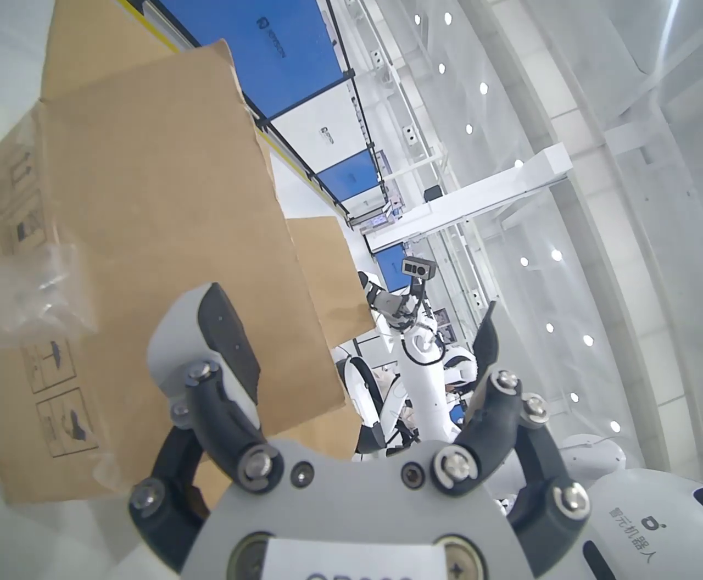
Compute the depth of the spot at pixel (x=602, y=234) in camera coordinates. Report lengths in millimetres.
4103 millimetres
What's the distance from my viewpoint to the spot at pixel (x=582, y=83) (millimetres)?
3817 millimetres
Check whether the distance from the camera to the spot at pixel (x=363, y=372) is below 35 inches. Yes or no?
no
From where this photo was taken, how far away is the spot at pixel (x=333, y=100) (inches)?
107.6 inches
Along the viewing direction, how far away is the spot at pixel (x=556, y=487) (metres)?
0.062 metres
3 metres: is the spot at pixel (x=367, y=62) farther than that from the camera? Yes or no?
yes
